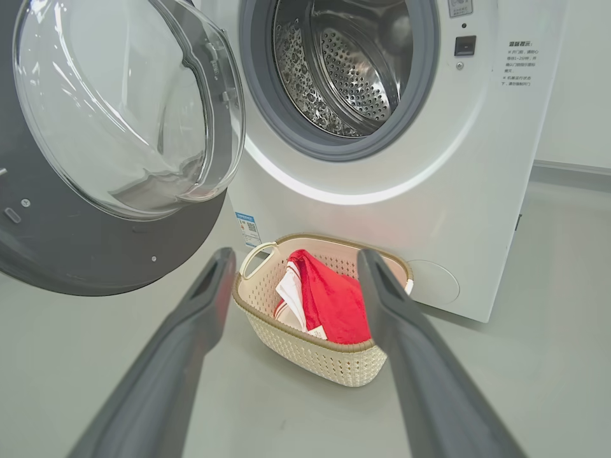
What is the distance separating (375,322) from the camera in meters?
0.097

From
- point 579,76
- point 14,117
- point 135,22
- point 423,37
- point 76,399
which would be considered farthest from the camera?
point 579,76

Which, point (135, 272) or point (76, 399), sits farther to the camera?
point (76, 399)

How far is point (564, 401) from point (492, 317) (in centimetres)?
17.5

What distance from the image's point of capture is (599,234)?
737mm

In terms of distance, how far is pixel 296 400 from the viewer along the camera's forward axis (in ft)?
1.639

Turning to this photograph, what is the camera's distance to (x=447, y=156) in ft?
1.463

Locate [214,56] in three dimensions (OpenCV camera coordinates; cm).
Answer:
(-11.5, -21.5, 39.6)

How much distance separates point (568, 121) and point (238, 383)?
3.311 ft

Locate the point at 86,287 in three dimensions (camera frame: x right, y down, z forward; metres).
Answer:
(-0.232, 0.061, 0.308)

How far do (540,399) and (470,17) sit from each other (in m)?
0.521

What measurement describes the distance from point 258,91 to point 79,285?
422 mm

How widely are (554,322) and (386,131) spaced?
45.8cm

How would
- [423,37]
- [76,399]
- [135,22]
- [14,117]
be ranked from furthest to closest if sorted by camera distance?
[76,399]
[423,37]
[135,22]
[14,117]

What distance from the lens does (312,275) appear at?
0.572 m

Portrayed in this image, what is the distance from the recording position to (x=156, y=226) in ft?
1.304

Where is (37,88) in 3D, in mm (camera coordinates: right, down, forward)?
(-233, -123, 258)

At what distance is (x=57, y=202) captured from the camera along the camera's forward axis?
275 millimetres

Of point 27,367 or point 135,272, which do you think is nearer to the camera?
point 135,272

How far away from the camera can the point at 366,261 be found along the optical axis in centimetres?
10.8

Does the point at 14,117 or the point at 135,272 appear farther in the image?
the point at 135,272

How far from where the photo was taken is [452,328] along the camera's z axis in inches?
23.12

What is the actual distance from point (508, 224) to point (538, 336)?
0.249 metres
